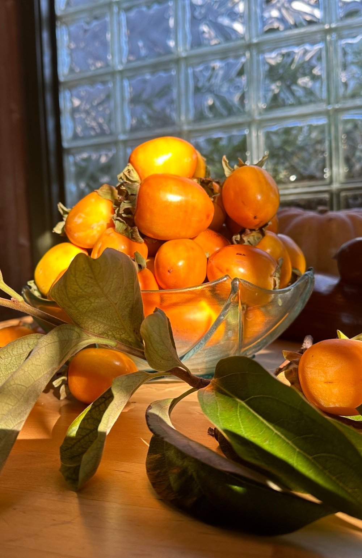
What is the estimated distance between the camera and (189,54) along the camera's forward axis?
2025 mm

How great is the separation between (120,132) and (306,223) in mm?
985

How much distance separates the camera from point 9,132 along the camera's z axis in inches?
92.6

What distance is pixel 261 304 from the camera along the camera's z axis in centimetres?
47

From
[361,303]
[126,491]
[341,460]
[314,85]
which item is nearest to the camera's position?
[341,460]

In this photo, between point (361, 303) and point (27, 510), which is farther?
point (361, 303)

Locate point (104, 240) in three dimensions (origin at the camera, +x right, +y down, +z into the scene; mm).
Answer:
(-72, -36, 485)

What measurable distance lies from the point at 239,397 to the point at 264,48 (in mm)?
1881

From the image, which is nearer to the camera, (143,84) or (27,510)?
(27,510)

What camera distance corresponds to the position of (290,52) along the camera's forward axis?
1.86 metres

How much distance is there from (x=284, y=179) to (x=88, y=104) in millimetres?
952

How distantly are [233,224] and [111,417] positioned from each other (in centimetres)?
33

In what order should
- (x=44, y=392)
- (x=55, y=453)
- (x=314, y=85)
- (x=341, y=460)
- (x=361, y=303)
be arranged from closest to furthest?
(x=341, y=460) → (x=55, y=453) → (x=44, y=392) → (x=361, y=303) → (x=314, y=85)

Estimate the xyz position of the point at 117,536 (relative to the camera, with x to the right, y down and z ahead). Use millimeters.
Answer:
(-30, 120, 242)

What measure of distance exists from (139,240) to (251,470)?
0.28m

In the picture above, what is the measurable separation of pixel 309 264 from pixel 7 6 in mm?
1788

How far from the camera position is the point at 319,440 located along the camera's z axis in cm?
24

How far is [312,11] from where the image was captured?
1.80 m

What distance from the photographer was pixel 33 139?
2.35 m

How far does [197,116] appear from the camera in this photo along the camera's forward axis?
2.06 metres

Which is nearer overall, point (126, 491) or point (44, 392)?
point (126, 491)

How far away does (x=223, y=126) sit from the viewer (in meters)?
2.01

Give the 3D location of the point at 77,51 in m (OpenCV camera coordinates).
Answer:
(-0.46, -1.00, 2.29)
